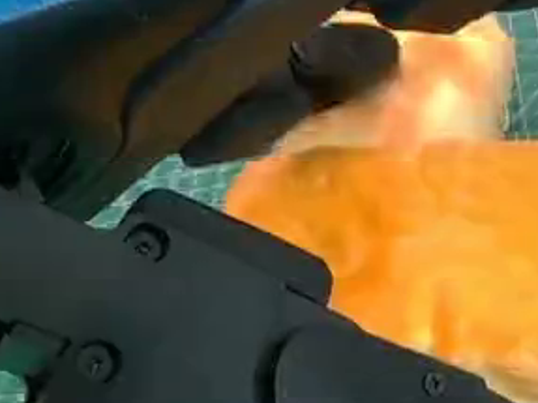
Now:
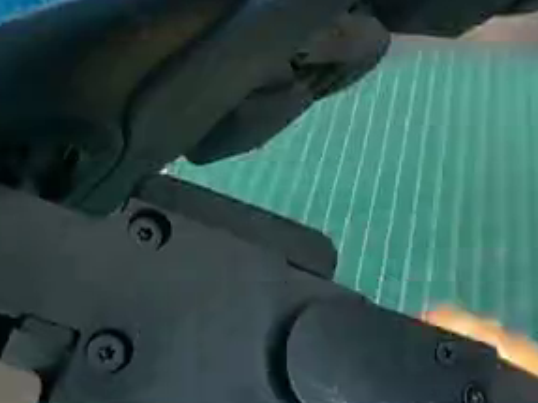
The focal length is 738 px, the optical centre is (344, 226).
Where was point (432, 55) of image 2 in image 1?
out of view
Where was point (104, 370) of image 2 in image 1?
on the gripper
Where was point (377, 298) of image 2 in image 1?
hidden
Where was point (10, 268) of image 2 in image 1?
on the gripper
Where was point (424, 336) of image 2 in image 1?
on the gripper
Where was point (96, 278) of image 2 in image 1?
on the gripper
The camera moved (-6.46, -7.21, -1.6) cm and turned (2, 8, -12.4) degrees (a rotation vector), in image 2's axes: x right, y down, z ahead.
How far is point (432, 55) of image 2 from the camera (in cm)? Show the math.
Same point in image 1: out of view, so can't triangulate
Estimated depth ≈ 41.2 cm
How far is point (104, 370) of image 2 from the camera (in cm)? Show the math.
Same point in image 1: it moves with the camera, so can't triangulate
Estimated depth ≈ 7.0 cm
